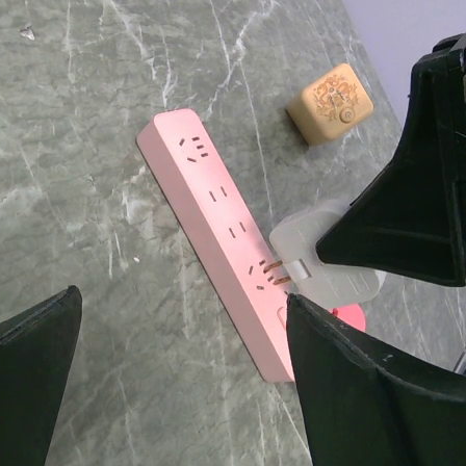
Query: How wide is the tan cube where the fingers would close on it, in centimeters? A rough figure will do. Don't use digits.
Result: seven centimetres
Query: How far into the scene is the tan cube, counting from the camera, in centimeters? A rough figure will do. Don't use digits.
Result: thirty-eight centimetres
Query: Estimate the camera's range to the long pale-pink plastic power strip. In centimeters, please. A rough figure will do. Don't use digits.
Result: twenty-seven centimetres
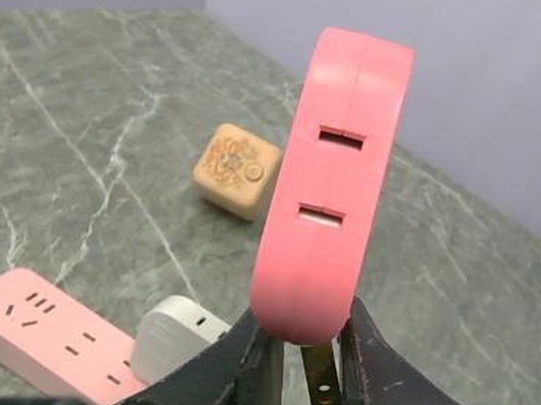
Query: How far into the scene is the plug, counting from the camera, in centimeters? A rough figure will do. Don't use digits.
Result: nine centimetres
Query: Estimate the camera's range to the strip. In centimeters, please. A rough figure will do. Don't use digits.
Result: thirty centimetres
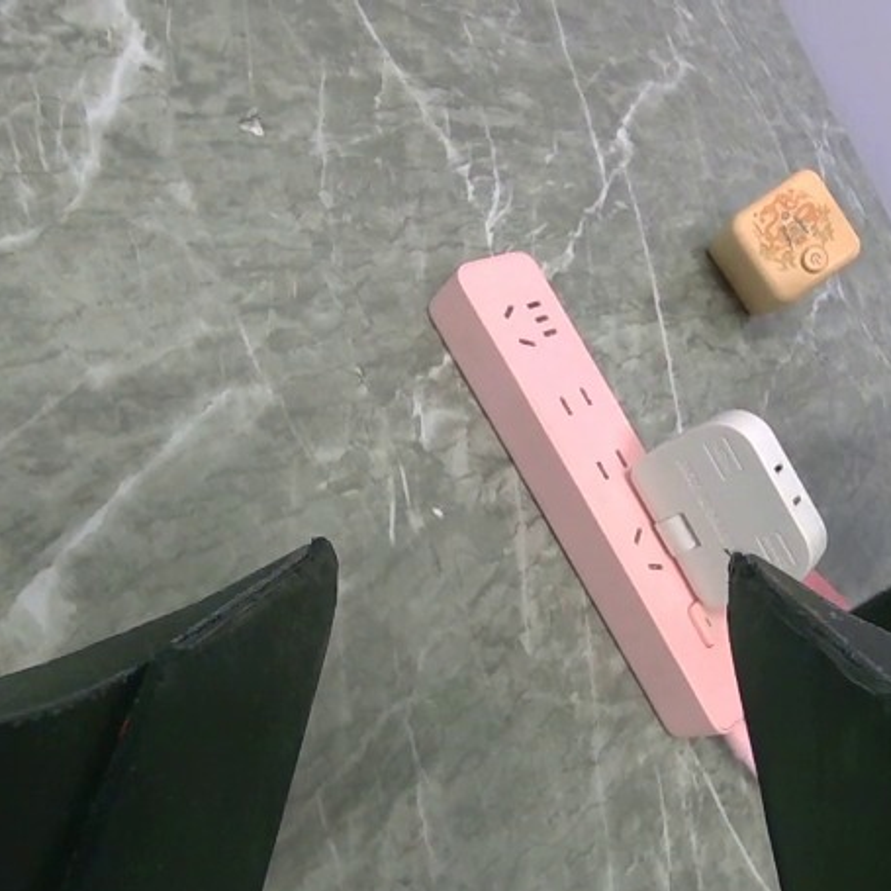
Query: How far into the scene is the white adapter, counting from the camera, in centimeters? A rough figure will do. Don't use digits.
Result: twenty-seven centimetres
Query: Estimate the camera's range to the tan cube. In centimeters, please. A rough figure will do. Don't use digits.
Result: forty-one centimetres
